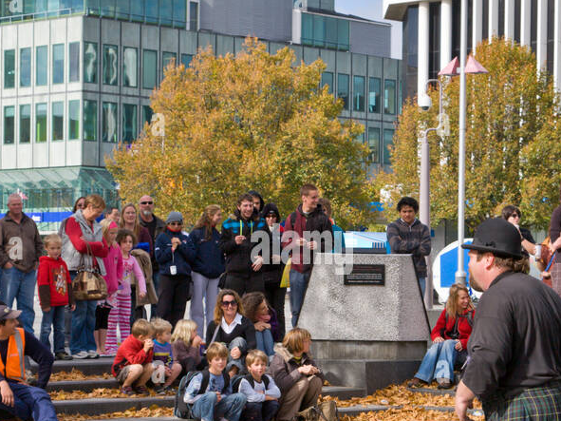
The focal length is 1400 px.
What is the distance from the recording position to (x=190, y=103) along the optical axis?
58.2m

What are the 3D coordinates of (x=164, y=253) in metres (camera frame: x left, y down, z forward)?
(1.49, 0.55, 17.98)

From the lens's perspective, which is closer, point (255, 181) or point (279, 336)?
point (279, 336)

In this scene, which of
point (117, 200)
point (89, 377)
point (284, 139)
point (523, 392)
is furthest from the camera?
point (117, 200)

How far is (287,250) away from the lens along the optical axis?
18.2m

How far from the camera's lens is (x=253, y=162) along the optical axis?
2213 inches

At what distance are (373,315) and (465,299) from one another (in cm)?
123

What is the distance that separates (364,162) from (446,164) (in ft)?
12.4

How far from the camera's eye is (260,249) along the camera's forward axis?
1784cm

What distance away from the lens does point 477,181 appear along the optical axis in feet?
195

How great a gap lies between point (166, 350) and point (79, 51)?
6200 cm

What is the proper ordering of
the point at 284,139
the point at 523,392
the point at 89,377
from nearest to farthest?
the point at 523,392, the point at 89,377, the point at 284,139

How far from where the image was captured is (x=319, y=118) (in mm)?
56552

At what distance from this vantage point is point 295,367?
51.0 ft

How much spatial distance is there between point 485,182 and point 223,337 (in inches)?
1753

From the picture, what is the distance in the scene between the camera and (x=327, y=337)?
59.5 ft

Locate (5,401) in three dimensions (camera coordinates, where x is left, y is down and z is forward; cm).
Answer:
(263, 182, 1334)

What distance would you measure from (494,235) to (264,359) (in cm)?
880

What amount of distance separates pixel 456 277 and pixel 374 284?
7.03 meters

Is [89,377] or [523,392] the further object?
[89,377]

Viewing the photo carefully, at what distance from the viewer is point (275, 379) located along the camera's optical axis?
50.2 ft

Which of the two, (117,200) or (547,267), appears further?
(117,200)

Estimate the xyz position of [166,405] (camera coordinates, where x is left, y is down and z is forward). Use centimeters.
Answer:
(128, 218, 1561)
